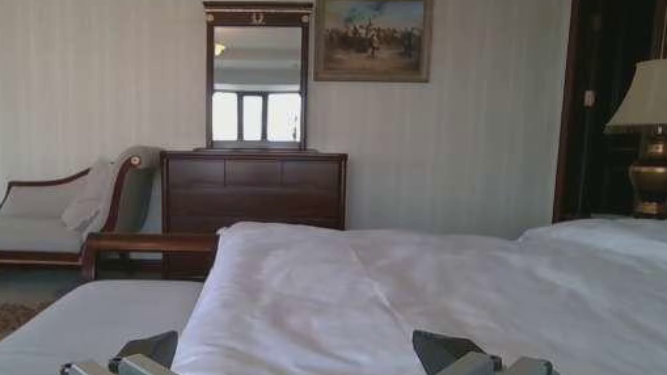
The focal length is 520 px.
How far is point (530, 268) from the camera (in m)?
1.147
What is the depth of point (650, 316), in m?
0.814
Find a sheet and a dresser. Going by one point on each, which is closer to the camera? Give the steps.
Sheet: pixel (302, 304), depth ≈ 85.0 cm
Dresser: pixel (211, 189), depth ≈ 323.4 cm
Compare the depths: 85.0 < 323.4
Closer: sheet
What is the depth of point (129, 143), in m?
3.676
